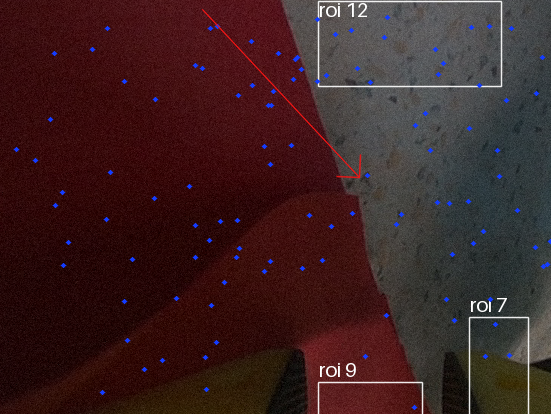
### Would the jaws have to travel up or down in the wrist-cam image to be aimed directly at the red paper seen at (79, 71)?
up

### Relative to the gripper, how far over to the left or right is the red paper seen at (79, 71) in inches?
1.2 to the left

